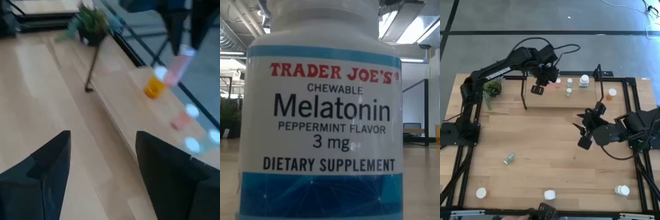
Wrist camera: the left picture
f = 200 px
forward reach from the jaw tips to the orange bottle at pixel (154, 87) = 351 mm
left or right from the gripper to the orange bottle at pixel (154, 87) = right
